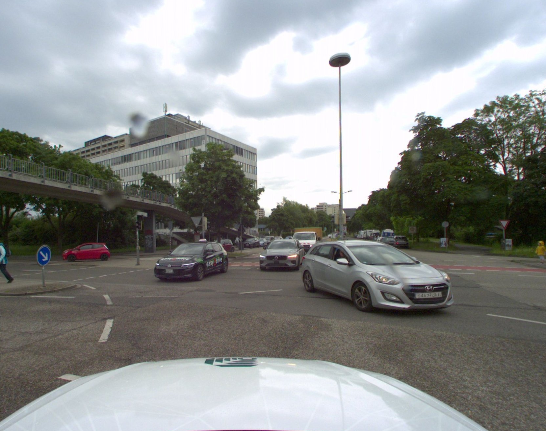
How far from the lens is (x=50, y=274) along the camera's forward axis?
14.1m

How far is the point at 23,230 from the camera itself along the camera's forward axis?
42151 millimetres

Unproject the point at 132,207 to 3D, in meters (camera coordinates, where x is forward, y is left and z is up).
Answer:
(30.32, 14.27, 0.76)

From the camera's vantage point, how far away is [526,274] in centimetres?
1404

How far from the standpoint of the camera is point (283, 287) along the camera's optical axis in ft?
33.0

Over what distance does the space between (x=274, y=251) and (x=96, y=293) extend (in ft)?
27.4

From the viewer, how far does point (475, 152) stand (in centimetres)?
3434

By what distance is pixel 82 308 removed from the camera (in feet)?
21.3

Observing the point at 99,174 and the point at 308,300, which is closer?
the point at 308,300

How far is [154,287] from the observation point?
986cm

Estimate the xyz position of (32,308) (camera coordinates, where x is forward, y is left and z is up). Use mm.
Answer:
(6353, 5445, -2072)

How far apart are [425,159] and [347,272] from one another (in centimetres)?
3231

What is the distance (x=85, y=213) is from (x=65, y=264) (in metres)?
15.8

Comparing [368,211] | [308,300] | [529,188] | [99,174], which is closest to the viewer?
[308,300]

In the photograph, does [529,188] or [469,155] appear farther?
[469,155]

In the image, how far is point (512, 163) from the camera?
1318 inches

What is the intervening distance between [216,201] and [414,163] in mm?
23047

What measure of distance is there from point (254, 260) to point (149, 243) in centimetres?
1652

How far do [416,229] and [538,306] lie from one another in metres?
40.2

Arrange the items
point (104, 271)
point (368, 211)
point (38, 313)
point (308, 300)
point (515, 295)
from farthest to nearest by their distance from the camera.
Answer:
point (368, 211) → point (104, 271) → point (515, 295) → point (308, 300) → point (38, 313)

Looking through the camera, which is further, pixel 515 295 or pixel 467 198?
pixel 467 198

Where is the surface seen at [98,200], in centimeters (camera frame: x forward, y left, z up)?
(2514, 1477, 132)

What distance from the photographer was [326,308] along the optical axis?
6.99 meters
